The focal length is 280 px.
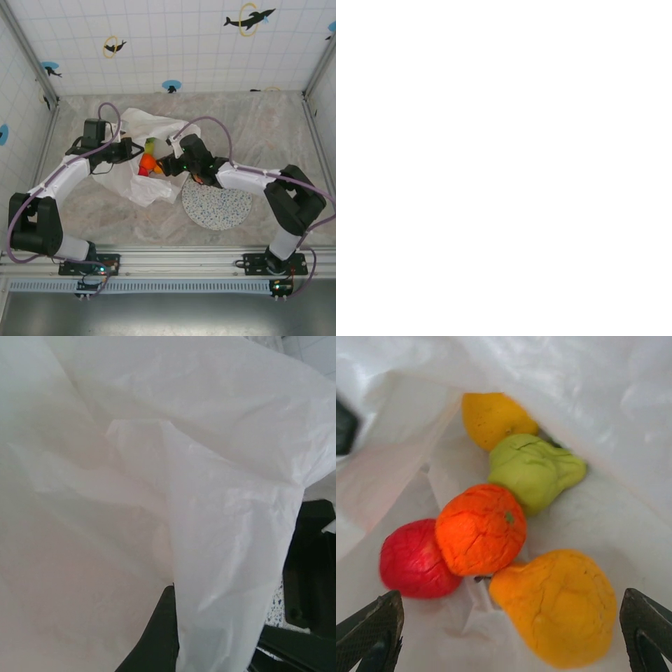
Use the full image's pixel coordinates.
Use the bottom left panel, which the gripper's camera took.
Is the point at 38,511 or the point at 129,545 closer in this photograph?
the point at 38,511

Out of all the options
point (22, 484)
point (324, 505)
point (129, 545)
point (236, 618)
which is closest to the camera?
point (236, 618)

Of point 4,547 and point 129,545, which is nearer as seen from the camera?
point 4,547

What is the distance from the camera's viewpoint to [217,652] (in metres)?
0.072

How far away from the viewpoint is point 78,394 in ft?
0.811

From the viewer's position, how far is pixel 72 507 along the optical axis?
0.229 meters

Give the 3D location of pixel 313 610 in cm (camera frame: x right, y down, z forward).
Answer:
(9.7, 7.0, 17.7)

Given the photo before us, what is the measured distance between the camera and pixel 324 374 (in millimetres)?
683

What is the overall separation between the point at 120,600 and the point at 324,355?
2.517 feet

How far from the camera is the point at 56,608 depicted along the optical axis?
0.215 m

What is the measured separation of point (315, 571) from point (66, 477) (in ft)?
0.673

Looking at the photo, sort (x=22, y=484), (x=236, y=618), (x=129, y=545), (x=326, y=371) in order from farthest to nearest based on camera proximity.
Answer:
1. (x=326, y=371)
2. (x=129, y=545)
3. (x=22, y=484)
4. (x=236, y=618)

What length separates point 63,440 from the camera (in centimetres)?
23.7

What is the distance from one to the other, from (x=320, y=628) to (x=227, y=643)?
0.130 metres

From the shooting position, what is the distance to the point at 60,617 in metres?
0.216

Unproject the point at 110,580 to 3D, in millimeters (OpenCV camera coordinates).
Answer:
(-51, 68, 247)

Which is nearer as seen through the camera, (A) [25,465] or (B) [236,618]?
(B) [236,618]

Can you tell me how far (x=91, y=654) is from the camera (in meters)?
0.229

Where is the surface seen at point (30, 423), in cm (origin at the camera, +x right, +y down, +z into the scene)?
(-11.0, -6.4, 22.2)

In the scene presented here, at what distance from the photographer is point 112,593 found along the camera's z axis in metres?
0.247

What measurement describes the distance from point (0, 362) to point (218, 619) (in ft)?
0.802

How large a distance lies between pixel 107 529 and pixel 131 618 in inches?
3.47

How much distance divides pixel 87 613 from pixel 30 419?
16.6 cm
